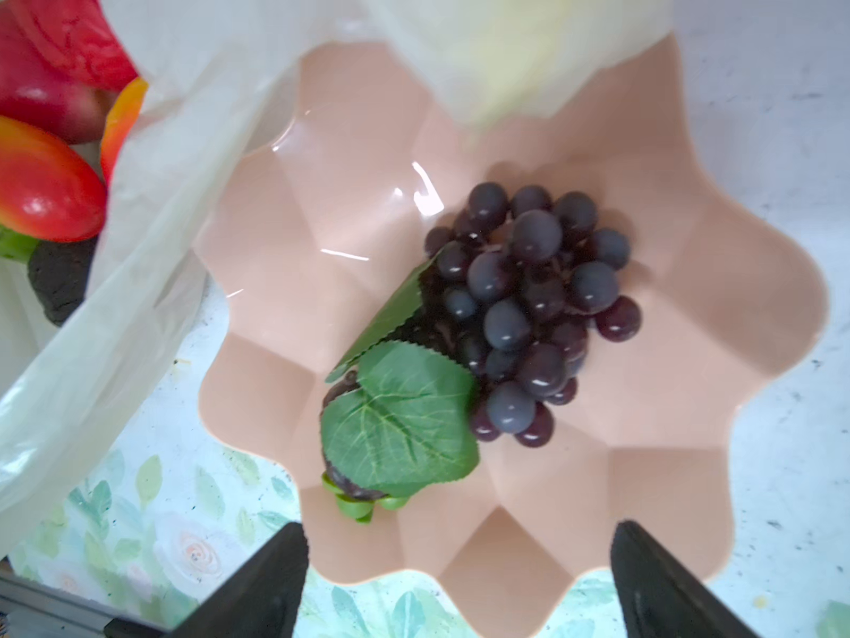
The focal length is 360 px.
How far must you still advance to be level with the dark avocado at (61, 277)?
Answer:
Around 14.1cm.
Gripper-to-dark avocado at (61, 277) alignment offset, please.
Answer:
Left by 22.9cm, up by 2.4cm.
